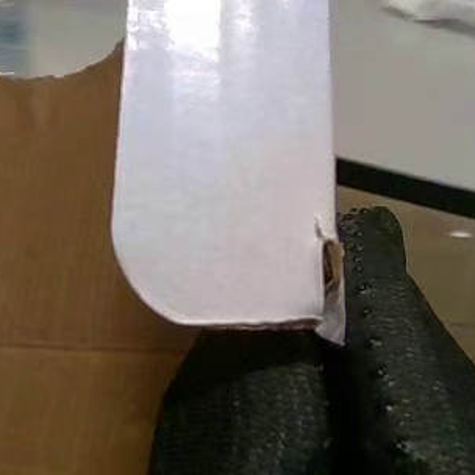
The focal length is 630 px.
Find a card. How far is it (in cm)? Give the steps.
Position in the image: (225, 60)
Endpoints: (122, 82), (330, 82)
Size in pixels = 330 - 122 = 208 px
Physical size ≈ 2.5 cm
Distance from the camera = focal length · physical size / size in pixels = 630 · 2.5 / 208 = 7.6 cm
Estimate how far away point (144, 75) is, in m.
0.076
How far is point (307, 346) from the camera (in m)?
0.065
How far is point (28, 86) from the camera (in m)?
0.198
